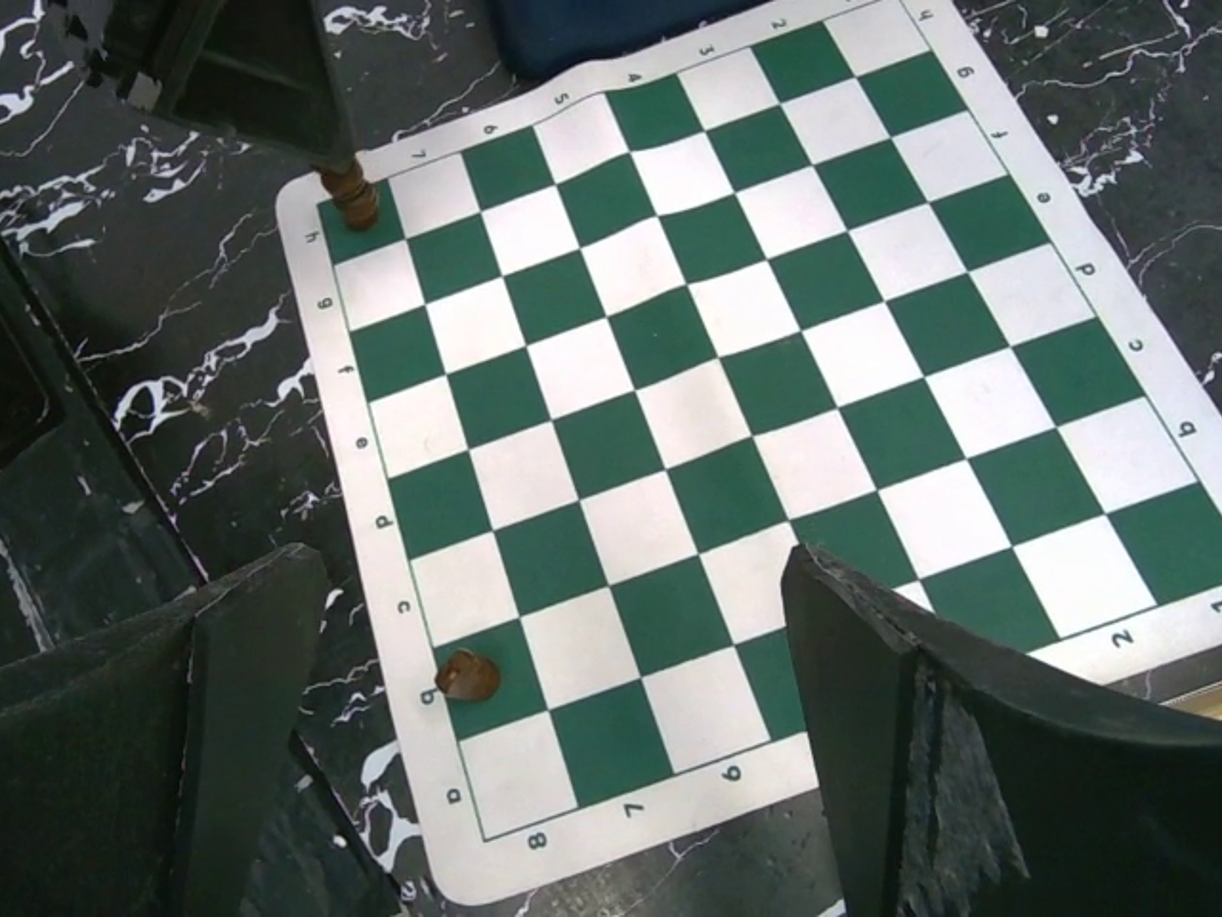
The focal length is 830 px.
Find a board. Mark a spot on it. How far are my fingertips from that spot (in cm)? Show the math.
Where the fingertips would meet: pixel (547, 565), depth ≈ 14.9 cm
Board: pixel (728, 319), depth ≈ 35.0 cm
Forward = object depth - fingertip depth = 35.0 - 14.9 = 20.1 cm
Right of the fingertips ≈ 6.6 cm
Down from the fingertips ≈ -8.0 cm
Total distance = √(forward² + right² + down²) = √(20.1² + 6.6² + (-8.0)²) = 22.6 cm
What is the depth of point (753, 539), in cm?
32.0
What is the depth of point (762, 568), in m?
0.316
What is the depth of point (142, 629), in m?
0.103
